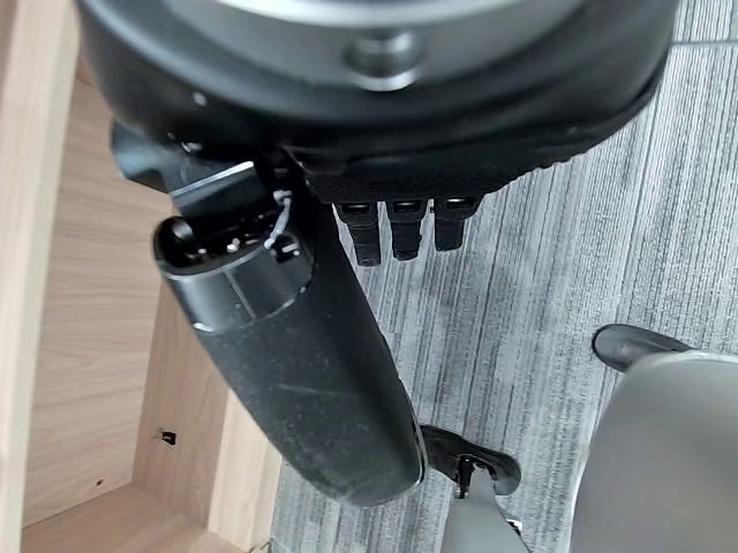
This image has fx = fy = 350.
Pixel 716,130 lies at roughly 18.7 in from the camera.
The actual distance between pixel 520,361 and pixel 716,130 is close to 16.3 in.
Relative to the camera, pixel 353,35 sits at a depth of 1.7 in.
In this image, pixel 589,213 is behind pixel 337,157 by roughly 18.5 in.
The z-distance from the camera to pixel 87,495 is 26.9 in.
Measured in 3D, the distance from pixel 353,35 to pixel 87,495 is 37.3 in.
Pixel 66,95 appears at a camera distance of 12.6 in.
